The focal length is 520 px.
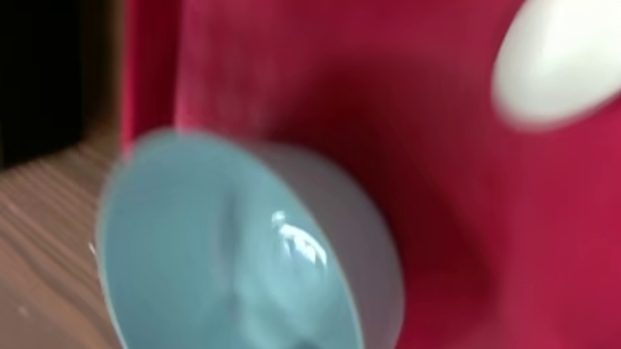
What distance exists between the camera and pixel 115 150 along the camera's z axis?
10.88 inches

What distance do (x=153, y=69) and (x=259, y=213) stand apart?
7.4cm

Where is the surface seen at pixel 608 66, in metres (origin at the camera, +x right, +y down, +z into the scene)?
(0.073, -0.027, 0.120)

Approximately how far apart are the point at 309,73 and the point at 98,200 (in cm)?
16.0

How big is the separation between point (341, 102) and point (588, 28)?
0.085 metres

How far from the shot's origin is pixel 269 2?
195 millimetres

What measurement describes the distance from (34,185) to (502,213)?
0.934ft

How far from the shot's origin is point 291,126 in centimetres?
19.9

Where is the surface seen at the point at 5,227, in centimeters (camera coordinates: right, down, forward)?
(-19.8, 3.6, 36.9)

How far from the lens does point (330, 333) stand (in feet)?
0.672

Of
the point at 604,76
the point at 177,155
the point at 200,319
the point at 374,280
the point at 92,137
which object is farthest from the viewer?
the point at 92,137

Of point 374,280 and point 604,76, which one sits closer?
point 604,76

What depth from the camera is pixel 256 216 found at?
21.4 centimetres

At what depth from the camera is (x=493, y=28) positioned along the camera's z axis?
0.146 metres

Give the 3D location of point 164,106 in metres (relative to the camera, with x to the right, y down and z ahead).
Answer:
(-0.061, -0.029, 0.235)

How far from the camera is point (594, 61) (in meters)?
0.122

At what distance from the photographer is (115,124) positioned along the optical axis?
0.271m

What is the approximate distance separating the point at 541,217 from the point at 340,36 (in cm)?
8.9

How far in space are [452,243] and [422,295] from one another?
0.023 metres

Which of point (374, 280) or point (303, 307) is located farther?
point (303, 307)

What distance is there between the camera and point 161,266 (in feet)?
0.724

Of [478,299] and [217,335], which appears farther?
[217,335]

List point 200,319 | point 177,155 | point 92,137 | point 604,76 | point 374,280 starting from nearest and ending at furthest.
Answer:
1. point 604,76
2. point 374,280
3. point 177,155
4. point 200,319
5. point 92,137
